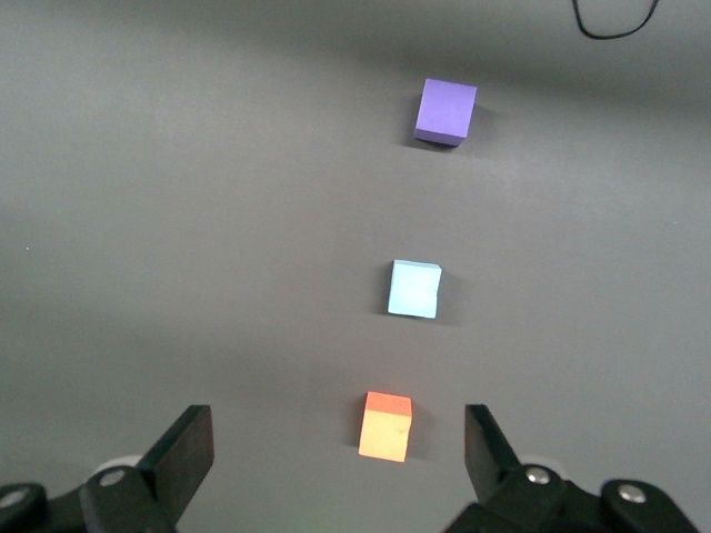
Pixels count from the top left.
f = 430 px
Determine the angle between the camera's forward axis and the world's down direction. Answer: 7°
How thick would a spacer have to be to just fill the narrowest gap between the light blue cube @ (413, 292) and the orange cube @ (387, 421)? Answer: 0.119 m
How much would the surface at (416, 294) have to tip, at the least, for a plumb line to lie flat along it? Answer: 88°
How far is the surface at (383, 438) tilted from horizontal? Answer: 1°
